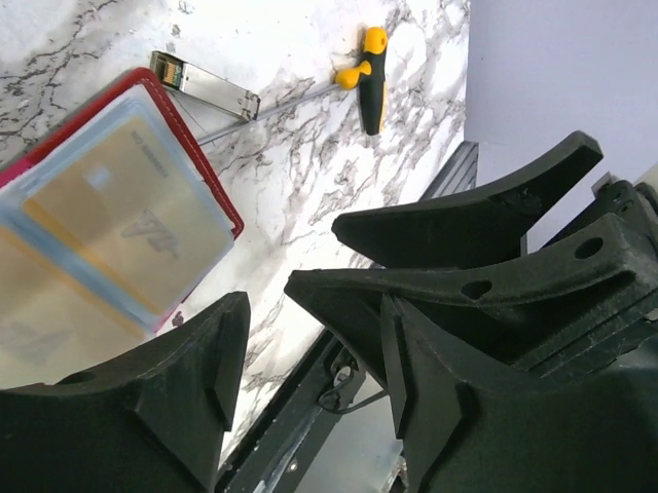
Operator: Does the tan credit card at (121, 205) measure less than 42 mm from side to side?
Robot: No.
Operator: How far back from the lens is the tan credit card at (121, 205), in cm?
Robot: 16.7 cm.
